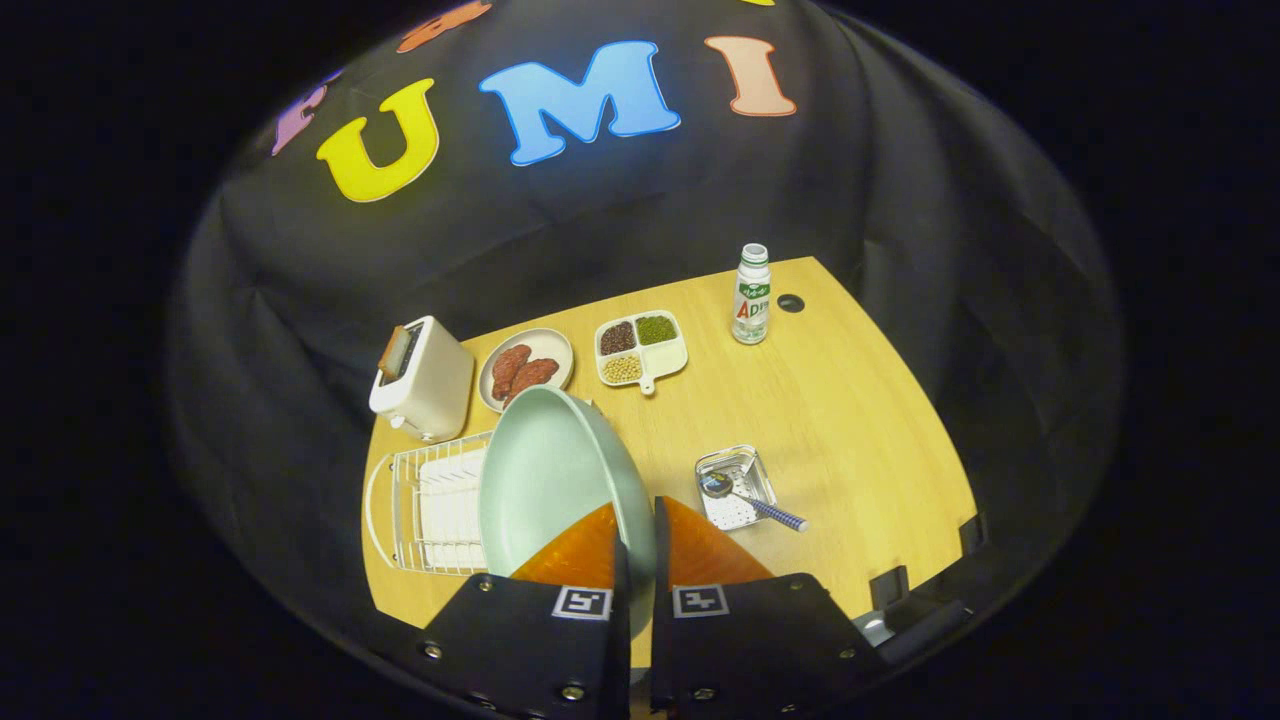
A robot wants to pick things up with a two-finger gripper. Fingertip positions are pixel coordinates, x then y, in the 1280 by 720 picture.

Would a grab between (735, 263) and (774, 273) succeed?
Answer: Yes

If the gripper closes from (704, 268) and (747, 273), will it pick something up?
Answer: No

